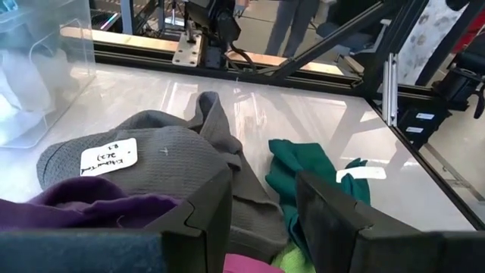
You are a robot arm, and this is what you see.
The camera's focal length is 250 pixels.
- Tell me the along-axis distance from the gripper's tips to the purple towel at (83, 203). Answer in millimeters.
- 51 millimeters
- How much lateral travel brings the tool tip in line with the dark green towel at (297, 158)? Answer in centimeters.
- Right by 6.1 centimeters
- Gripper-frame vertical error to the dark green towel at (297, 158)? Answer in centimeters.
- Down by 8.4 centimeters
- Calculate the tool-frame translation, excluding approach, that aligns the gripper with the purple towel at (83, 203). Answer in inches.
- Left by 5.0 inches, down by 1.9 inches
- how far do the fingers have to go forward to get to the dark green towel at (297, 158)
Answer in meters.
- 0.209 meters
